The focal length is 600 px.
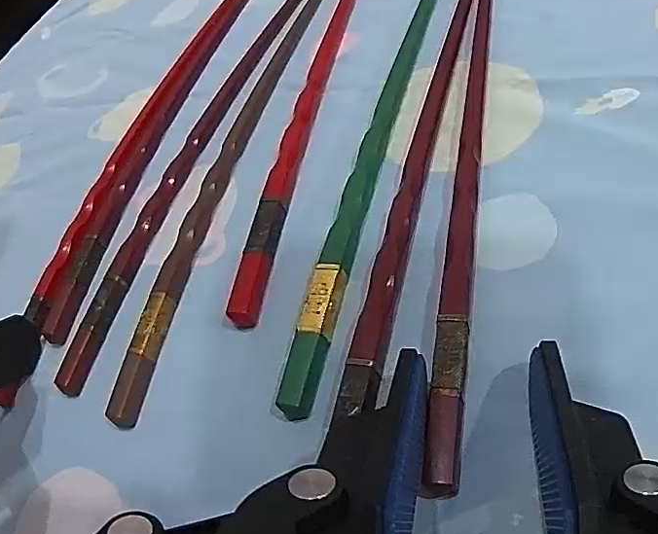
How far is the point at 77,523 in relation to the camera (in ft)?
0.48

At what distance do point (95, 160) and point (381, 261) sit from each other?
0.489 ft

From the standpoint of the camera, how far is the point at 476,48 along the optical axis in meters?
0.19

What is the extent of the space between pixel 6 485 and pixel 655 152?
217 millimetres

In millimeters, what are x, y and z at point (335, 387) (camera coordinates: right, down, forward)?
(1, 28, 140)

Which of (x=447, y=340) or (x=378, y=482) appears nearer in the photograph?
(x=378, y=482)

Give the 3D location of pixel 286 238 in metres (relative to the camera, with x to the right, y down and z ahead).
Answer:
(-0.012, -0.008, 0.174)

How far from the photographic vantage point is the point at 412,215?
161mm

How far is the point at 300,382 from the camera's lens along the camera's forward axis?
14.0cm

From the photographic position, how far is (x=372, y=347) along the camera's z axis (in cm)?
14.0

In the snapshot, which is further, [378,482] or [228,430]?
[228,430]

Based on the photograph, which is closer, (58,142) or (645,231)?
(645,231)

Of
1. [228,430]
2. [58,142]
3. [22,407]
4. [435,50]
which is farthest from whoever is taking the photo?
[58,142]

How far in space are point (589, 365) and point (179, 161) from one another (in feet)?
0.51

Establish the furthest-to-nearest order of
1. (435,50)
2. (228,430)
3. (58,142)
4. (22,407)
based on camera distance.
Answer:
1. (58,142)
2. (435,50)
3. (22,407)
4. (228,430)

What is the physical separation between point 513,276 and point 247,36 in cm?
17.7

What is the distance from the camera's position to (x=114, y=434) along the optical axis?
6.19 inches

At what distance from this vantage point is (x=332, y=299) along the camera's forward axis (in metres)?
0.15

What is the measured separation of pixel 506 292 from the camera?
13.8 centimetres

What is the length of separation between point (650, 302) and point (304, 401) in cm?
8.3

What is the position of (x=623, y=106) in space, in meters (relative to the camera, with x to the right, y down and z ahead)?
(0.085, -0.047, 0.157)

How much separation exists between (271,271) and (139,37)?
20.1 cm

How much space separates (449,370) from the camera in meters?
0.13
